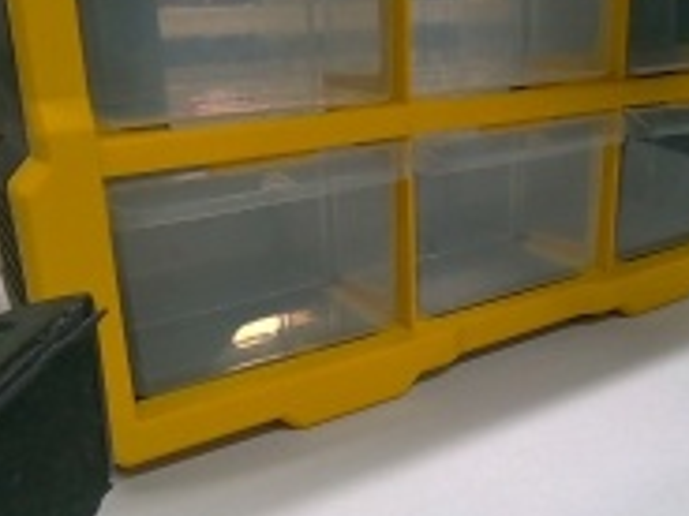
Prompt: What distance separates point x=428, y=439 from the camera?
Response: about 30.9 cm

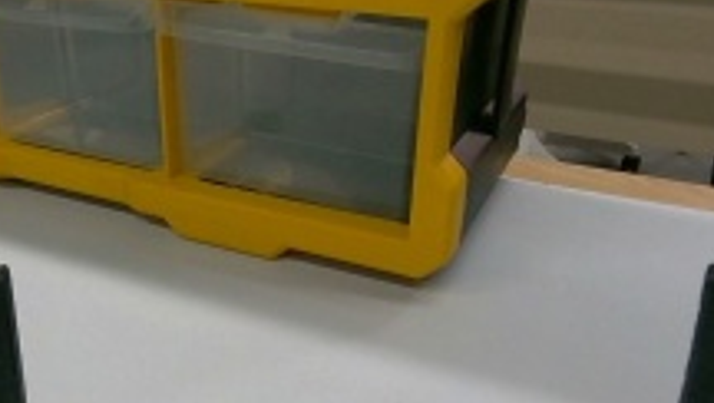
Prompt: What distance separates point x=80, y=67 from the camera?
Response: about 33.7 cm

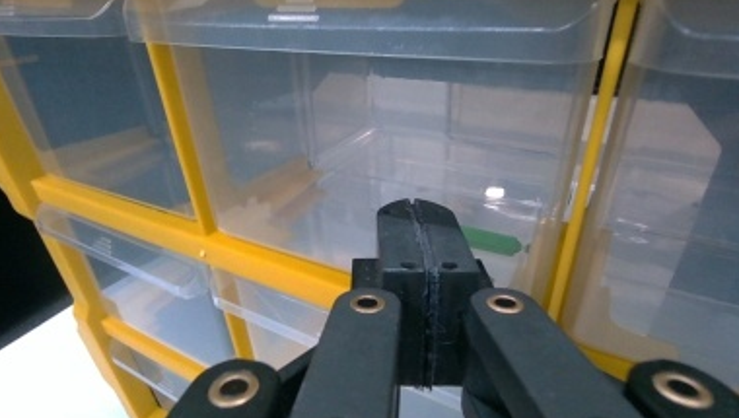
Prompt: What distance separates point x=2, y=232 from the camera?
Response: about 109.4 cm

